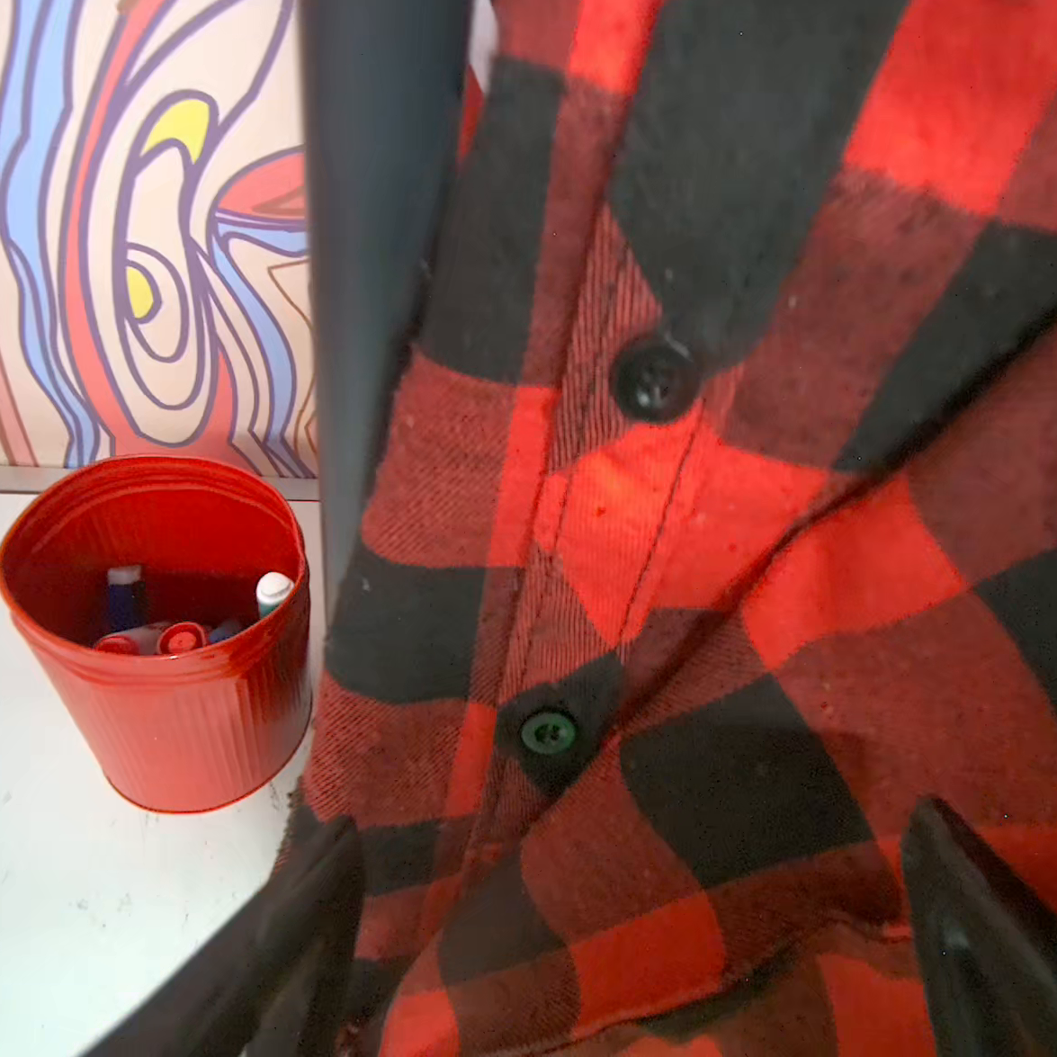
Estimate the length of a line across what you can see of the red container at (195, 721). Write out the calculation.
True size ≈ 17.2 cm
Edge pixels: (92, 466), (276, 771)
Size in pixels = √((276 − 92)² + (771 − 466)²) = 356 px
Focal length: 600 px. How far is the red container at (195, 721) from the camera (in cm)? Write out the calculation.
Distance from the camera = focal length × true size ÷ size in pixels = 600 × 17.2 ÷ 356 = 29.0 cm
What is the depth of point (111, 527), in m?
0.292
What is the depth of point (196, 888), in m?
0.308
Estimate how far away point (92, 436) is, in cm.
43.6
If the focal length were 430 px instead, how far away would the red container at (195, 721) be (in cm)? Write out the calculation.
Distance from the camera = focal length × true size ÷ size in pixels = 430 × 17.2 ÷ 356 = 20.8 cm
